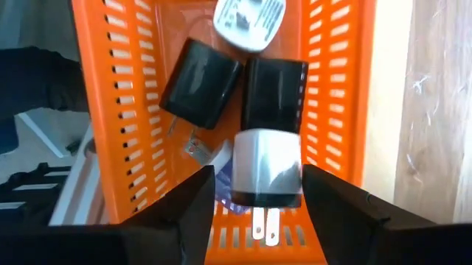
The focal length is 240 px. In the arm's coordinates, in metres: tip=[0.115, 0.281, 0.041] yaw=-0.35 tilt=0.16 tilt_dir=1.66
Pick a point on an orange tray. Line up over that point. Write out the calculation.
Orange tray: at (335, 110)
Going straight down, the gripper lands at: (265, 174)
Offset right in the picture ≈ 0.034 m
Offset up in the picture ≈ 0.028 m
Picture right, in the arm's axes = (cos(yaw), sin(yaw)) = (cos(-0.35), sin(-0.35)) = (0.939, -0.343)
Picture up, in the arm's axes = (-sin(yaw), cos(yaw)) = (0.343, 0.939)
Move = offset right · picture right + offset up · picture up = 0.034 · (0.939, -0.343) + 0.028 · (0.343, 0.939) = (0.042, 0.015) m
Goal = tip + move = (0.115, 0.281) + (0.042, 0.015) = (0.157, 0.296) m
Length of the move = √(0.042² + 0.015²) = 0.045 m
Lined up before the move (within 0.02 m)? 0.045 ≥ 0.02, so no
